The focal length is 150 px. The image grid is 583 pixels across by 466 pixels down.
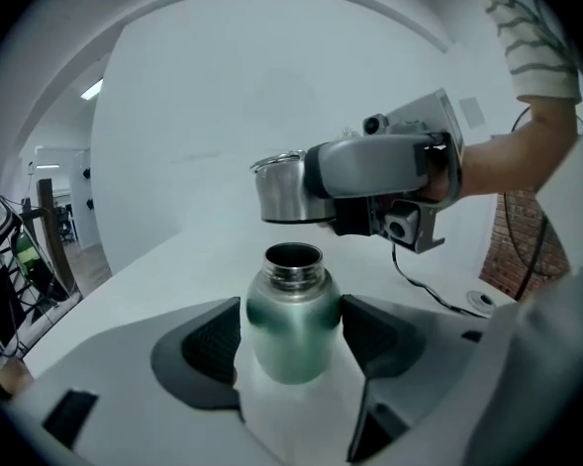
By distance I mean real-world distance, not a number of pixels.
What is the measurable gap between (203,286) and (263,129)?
1.723ft

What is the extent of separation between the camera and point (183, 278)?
0.866 feet

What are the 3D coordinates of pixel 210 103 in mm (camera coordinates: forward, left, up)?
(399, 300, 480)

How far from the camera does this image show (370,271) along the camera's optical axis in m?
0.303

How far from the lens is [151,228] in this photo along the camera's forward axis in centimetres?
50.4

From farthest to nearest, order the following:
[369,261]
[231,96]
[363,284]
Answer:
1. [231,96]
2. [369,261]
3. [363,284]

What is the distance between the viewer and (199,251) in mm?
376

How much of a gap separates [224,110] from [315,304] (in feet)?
2.120

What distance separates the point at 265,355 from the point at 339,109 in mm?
725

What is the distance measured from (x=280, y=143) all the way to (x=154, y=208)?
1.886 ft

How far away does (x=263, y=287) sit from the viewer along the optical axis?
0.311ft

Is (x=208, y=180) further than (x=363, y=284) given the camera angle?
Yes

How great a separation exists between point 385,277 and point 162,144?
83.5 cm

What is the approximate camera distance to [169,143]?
42.1 cm

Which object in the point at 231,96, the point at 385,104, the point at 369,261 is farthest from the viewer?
the point at 385,104

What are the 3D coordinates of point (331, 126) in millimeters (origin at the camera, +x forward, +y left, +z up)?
(488, -155, 410)

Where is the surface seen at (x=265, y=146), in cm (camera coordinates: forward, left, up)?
(48.3, 9.1, 30.9)

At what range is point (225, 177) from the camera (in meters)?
0.495

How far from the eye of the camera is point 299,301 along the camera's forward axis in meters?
0.088

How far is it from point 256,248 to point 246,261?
6.9 centimetres

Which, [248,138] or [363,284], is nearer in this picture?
[363,284]

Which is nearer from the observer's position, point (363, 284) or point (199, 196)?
point (363, 284)

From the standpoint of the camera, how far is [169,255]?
1.120 feet
